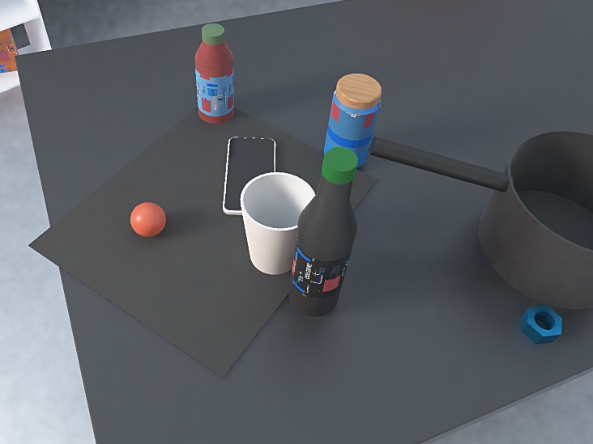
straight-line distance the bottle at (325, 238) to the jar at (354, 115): 0.241 m
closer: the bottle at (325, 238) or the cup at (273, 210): the bottle
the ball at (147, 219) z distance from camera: 0.684 m
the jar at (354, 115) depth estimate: 0.731 m
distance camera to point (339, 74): 0.956 m
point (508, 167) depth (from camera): 0.682 m
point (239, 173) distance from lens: 0.783 m
